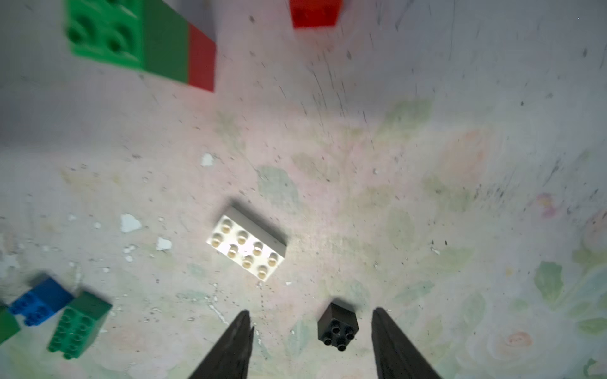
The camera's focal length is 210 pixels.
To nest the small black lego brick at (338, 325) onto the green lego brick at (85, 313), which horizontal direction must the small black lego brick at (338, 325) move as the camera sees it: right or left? left
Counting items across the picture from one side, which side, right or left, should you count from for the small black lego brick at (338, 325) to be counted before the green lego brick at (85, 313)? right
